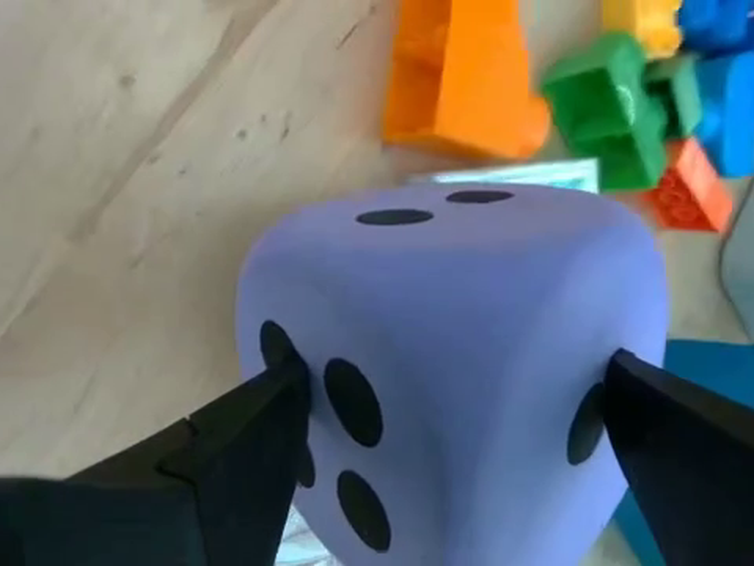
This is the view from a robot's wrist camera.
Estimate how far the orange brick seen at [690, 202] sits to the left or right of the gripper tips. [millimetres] 138 millimetres right
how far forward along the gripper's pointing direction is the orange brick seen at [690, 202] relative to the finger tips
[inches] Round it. 7 inches
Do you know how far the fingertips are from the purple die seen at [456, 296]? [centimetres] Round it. 3 centimetres
